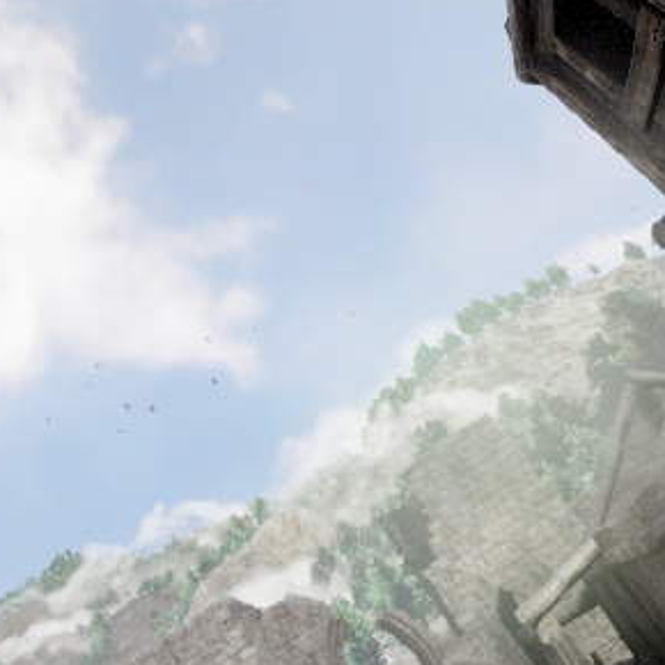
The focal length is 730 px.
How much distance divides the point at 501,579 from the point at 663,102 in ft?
81.6

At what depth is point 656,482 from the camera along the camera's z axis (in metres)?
12.1

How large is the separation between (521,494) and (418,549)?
710 cm

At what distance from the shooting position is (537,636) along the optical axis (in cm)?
1802

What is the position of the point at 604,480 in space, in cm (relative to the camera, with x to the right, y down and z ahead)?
(770, 433, 2297)

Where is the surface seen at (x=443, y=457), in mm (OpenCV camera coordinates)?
(4318, 5183, 31524)

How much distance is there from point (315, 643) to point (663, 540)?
62.0 feet

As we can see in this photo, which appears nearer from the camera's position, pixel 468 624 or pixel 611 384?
pixel 468 624

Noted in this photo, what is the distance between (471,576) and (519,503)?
11.4 ft

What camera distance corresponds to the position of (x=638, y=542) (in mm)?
14722

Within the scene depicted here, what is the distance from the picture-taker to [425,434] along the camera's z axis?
77810 millimetres

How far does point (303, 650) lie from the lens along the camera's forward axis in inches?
1136

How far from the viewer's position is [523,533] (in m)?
29.8

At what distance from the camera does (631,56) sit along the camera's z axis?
780 cm

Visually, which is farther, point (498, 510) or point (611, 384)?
point (611, 384)

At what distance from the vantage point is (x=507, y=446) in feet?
103

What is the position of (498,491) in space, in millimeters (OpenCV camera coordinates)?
(6320, 6352, 30638)

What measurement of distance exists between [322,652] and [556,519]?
10373mm

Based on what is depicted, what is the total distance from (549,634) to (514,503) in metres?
12.8
